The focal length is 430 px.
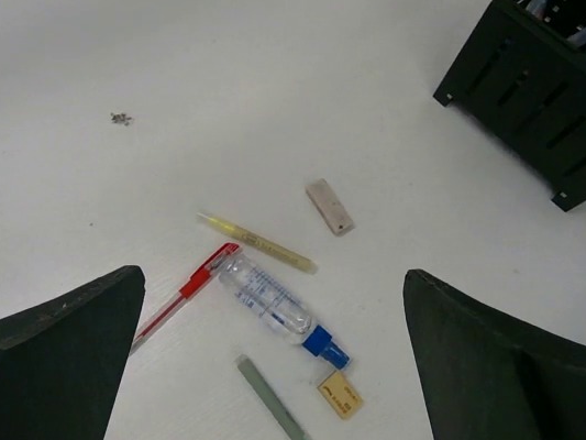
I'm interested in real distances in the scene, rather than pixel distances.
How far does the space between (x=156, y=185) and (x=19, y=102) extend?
0.564 ft

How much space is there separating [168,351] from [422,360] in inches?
10.90

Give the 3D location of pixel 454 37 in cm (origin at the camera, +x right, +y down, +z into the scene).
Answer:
(19.6, -22.1, 52.3)

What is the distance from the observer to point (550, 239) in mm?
433

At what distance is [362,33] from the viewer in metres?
0.511

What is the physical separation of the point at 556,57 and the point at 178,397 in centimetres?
41.7

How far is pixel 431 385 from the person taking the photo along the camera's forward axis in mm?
121

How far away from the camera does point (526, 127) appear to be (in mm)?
418

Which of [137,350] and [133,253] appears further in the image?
[133,253]

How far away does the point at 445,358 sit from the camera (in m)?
0.109

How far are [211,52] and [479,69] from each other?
281 mm

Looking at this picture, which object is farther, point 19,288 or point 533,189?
point 533,189

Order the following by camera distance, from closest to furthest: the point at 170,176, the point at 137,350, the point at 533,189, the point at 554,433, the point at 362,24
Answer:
the point at 554,433, the point at 137,350, the point at 170,176, the point at 533,189, the point at 362,24

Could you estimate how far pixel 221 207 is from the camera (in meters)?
0.409

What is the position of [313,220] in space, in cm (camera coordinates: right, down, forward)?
(2.0, 0.1, 41.4)

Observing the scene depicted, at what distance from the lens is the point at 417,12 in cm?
53.3

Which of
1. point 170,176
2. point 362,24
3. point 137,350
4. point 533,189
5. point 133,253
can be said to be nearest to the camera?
point 137,350

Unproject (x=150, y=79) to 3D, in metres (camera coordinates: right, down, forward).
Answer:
(-0.153, -0.150, 0.457)

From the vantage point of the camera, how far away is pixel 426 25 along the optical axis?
52.6 centimetres

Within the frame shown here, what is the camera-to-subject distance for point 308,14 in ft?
1.686

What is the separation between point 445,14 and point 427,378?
1.750 ft

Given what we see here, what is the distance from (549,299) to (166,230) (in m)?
0.367

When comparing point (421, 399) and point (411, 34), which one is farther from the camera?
point (411, 34)
